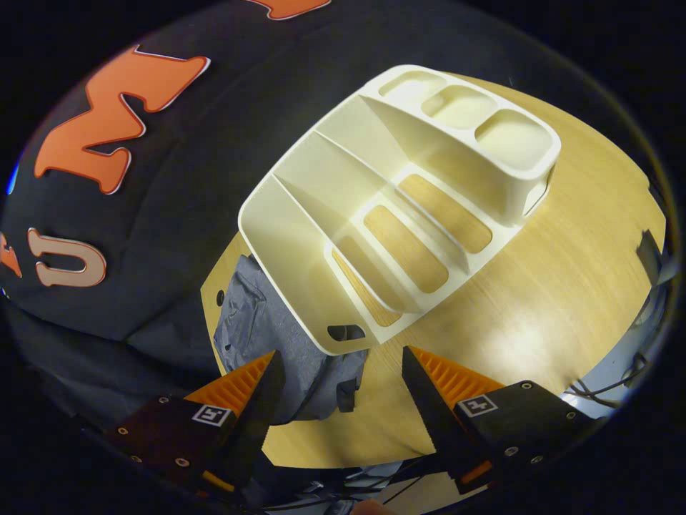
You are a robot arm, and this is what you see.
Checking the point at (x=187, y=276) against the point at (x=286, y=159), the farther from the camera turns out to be the point at (x=187, y=276).
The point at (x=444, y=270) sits 291 millimeters from the camera.
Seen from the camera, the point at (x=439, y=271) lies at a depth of 295 millimeters.
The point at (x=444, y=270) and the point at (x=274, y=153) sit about 490 millimeters from each other.
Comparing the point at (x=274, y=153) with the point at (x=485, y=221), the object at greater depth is the point at (x=274, y=153).
